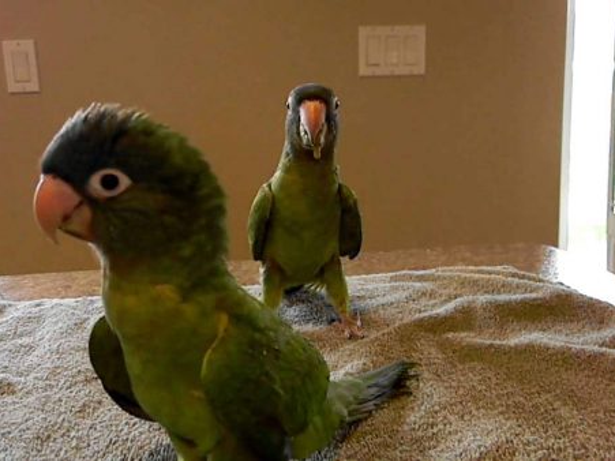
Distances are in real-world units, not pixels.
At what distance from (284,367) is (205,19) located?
1.12 metres

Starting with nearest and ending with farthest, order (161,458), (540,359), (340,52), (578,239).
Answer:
1. (161,458)
2. (540,359)
3. (340,52)
4. (578,239)

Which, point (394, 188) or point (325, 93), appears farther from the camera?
point (394, 188)

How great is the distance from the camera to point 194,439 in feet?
1.51

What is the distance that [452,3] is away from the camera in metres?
1.47

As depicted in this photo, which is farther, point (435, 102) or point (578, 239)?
point (578, 239)

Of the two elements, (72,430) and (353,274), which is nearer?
(72,430)

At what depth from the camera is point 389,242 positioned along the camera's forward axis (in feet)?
5.19

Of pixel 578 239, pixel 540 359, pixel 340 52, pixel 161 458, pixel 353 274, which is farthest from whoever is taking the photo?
pixel 578 239

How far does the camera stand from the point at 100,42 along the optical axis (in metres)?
1.42

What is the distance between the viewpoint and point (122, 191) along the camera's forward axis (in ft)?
1.31

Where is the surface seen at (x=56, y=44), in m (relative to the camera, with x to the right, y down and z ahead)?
(-0.53, -0.39, 1.41)

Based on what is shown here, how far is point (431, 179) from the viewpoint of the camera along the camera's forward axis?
156 centimetres

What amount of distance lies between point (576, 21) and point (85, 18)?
112 centimetres

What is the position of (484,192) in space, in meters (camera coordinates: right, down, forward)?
(0.42, -0.09, 1.58)

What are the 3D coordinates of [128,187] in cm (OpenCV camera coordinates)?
(-11, -3, 40)

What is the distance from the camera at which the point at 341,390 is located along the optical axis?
0.61 meters

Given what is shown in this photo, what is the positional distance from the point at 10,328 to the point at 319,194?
43cm

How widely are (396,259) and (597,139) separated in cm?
90

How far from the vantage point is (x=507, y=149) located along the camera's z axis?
156cm

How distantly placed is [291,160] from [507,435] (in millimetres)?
422

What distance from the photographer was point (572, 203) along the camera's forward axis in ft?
5.70

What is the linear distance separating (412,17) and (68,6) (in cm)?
73
